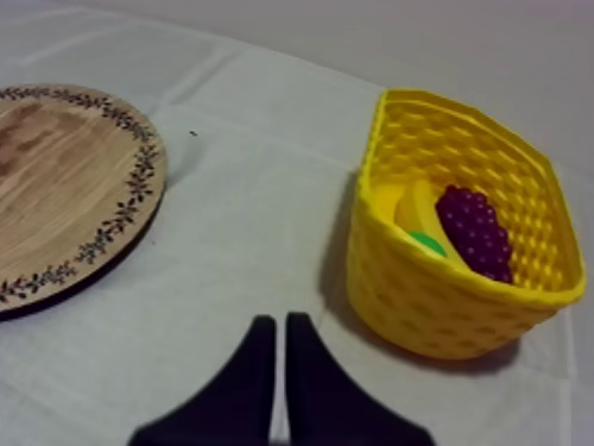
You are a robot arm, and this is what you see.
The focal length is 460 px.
**The board at [20, 201] to pixel [145, 121], how far?**
5.9 in.

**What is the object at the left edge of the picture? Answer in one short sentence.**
It is a round wooden board with a leafy pattern around its rim.

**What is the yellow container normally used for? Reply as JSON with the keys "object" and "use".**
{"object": "yellow basket", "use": "holding or carrying small items"}

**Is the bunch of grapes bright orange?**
No, it's purple.

